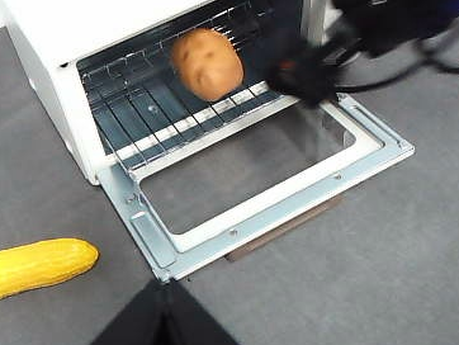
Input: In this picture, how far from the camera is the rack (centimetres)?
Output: 67.7
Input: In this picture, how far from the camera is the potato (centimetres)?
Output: 57.5
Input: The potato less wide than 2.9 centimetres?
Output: no
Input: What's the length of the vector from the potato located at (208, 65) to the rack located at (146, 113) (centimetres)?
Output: 12.6
